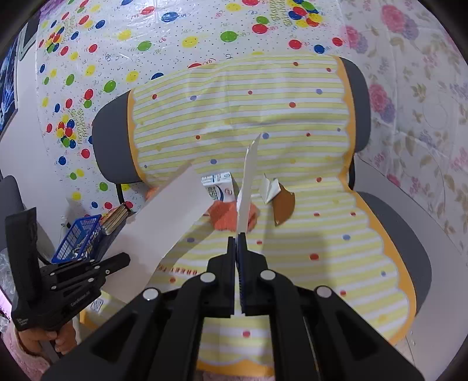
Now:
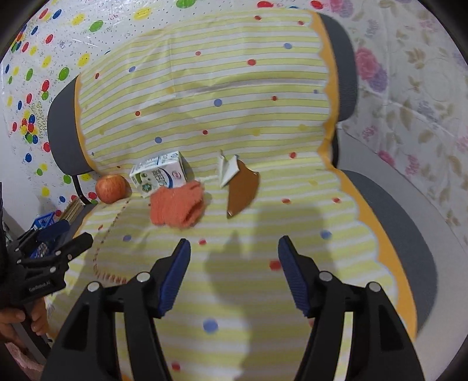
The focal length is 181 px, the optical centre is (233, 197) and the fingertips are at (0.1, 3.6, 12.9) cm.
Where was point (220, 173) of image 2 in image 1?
[265, 192]
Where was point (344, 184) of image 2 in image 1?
[358, 202]
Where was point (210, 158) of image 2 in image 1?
[256, 179]
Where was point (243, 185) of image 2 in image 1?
[284, 202]
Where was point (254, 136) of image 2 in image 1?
[291, 163]
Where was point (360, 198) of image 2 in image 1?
[370, 212]
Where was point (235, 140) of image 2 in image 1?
[276, 166]
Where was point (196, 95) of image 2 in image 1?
[249, 128]
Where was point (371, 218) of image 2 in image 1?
[379, 226]
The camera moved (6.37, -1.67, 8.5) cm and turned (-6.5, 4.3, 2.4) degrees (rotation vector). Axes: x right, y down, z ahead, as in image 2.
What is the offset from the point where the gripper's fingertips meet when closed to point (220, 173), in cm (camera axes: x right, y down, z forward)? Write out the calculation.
Match in image 1: (265, 192)
Lens distortion: small
Without the rotation = (265, 192) rotated by (6.5, -4.3, -2.4) degrees = (251, 170)
Shift in x = 251 - 220 = 31 px
Pixels from centre = 251 - 233 = 18 px
Depth = (focal length × move right - pixels from centre × move ahead) / shift = (181 × 6.37 - 18 × 8.5) / 31 = (1152.97 - 153) / 31 = 999.97 / 31 = 32.3 cm
Right of the camera = (x - centre x) × depth / focal length = (220 - 233) × 32.3 / 181 = -2.3 cm
Down from the camera = (y - centre y) × depth / focal length = (173 - 197) × 32.3 / 181 = -4.3 cm
From the fingertips = (right, down, depth) - fingertips = (-2.3, -4.3, 32.3) - (0.1, 3.6, 12.9) = (-2.4, -7.9, 19.4) cm
Would the fingertips close on that exact spot? no
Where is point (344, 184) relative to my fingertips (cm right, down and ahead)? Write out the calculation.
Match in image 1: (358, 202)
Lens distortion: too large to triangulate
Depth ≈ 27.1 cm
Right of the camera ≈ 19.2 cm
Down from the camera ≈ -2.3 cm
From the fingertips = (right, down, depth) - fingertips = (19.2, -2.3, 27.1) - (0.1, 3.6, 12.9) = (19.1, -5.9, 14.2) cm
Would the fingertips close on that exact spot? no
